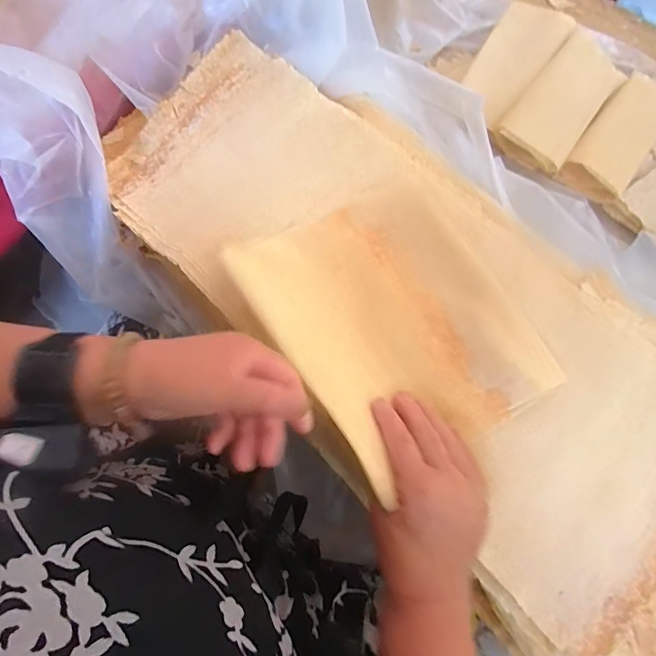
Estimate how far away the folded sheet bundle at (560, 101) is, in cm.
66.7
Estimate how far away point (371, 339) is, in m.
0.360
